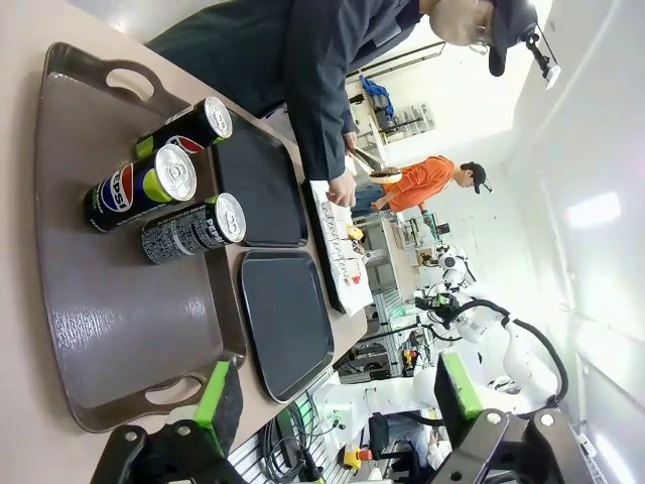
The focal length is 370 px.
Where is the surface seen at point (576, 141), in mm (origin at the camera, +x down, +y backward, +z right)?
(-1046, -2901, 2527)

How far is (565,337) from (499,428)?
4.601 metres

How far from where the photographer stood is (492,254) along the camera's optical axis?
457.5cm

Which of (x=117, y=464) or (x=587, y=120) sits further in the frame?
(x=587, y=120)

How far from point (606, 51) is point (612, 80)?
0.249 metres

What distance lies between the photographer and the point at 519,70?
3.456 m

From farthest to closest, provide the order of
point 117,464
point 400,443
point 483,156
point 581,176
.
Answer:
point 483,156, point 581,176, point 400,443, point 117,464

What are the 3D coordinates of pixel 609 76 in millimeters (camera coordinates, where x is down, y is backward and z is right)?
(-1429, -2119, 2399)

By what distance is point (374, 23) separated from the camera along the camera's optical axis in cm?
67.2

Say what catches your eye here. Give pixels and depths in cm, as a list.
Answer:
- drinks [166, 183]: 28.0 cm

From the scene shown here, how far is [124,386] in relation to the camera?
307 millimetres

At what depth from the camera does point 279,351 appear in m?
0.611

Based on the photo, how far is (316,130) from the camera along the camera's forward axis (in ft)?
2.393

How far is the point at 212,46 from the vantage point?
25.44 inches

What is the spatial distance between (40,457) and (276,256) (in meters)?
0.546

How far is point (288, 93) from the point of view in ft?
2.305

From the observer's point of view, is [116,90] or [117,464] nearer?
[117,464]

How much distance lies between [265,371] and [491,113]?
4521 mm
